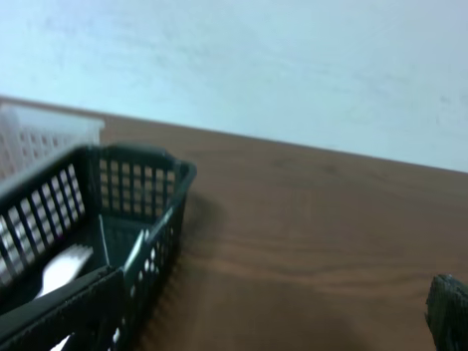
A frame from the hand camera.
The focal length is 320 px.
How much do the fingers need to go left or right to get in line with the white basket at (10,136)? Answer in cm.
left 29.9
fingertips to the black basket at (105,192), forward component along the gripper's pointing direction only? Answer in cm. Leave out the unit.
23.4
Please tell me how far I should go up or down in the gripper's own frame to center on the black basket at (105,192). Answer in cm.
down 8.6
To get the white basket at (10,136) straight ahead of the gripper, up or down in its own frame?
down
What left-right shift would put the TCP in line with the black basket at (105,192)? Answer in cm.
left 18.2
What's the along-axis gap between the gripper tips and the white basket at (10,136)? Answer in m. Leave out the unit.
0.274
